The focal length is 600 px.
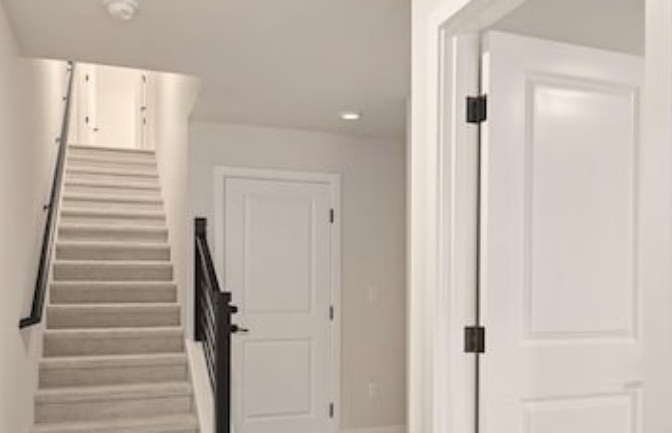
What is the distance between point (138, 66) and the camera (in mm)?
3290

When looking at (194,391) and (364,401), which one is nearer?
(194,391)

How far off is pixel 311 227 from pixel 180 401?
166cm

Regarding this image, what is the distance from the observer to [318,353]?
185 inches

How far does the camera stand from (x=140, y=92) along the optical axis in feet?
27.0

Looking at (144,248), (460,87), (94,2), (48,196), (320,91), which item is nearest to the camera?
(460,87)

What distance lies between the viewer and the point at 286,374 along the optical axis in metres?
4.59

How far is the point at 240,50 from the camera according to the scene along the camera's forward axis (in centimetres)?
309

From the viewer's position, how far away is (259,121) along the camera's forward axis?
450cm

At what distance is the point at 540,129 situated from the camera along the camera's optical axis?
204 cm

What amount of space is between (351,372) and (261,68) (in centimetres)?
259

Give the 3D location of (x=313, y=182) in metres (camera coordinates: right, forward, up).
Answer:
(-0.19, 4.79, 0.26)

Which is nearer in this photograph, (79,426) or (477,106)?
(477,106)

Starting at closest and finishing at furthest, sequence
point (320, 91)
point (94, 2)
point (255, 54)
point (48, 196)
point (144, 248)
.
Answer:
point (94, 2) → point (255, 54) → point (320, 91) → point (48, 196) → point (144, 248)

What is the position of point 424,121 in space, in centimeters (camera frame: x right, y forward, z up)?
(30, 209, 32)

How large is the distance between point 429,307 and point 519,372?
14.2 inches

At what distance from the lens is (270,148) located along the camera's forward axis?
4.68 metres

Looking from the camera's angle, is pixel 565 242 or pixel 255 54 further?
pixel 255 54

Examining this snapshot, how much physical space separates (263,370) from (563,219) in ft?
9.99

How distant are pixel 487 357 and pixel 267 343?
288 cm

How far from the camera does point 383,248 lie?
16.3 ft

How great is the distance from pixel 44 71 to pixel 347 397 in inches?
130

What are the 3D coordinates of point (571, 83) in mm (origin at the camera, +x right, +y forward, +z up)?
(803, 2101, 451)
